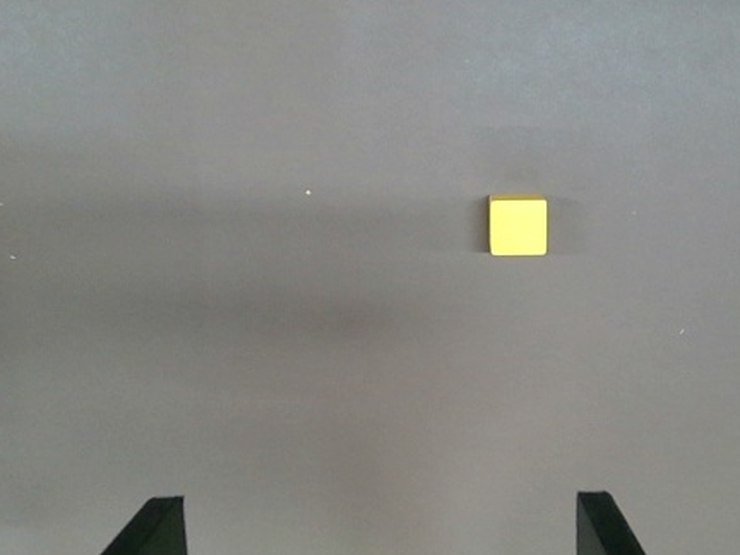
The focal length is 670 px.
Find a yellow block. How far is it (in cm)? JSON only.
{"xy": [518, 214], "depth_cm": 59.0}
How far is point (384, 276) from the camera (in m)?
0.65
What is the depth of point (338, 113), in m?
0.62
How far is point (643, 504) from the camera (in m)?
0.69
